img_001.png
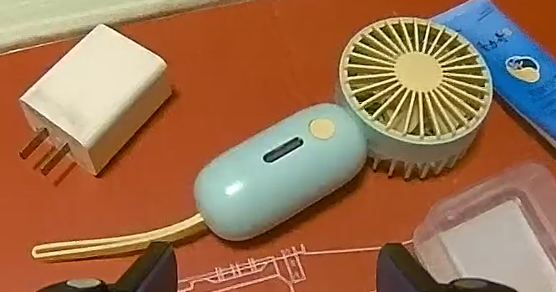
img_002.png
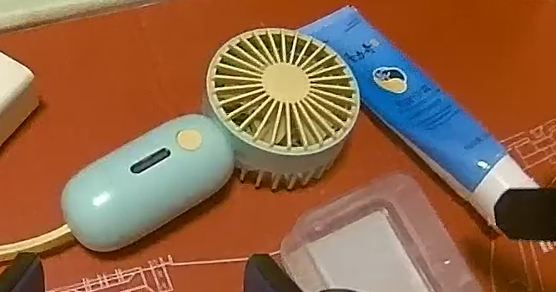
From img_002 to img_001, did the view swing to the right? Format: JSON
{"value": "no"}

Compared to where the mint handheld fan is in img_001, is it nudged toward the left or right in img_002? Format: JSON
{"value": "left"}

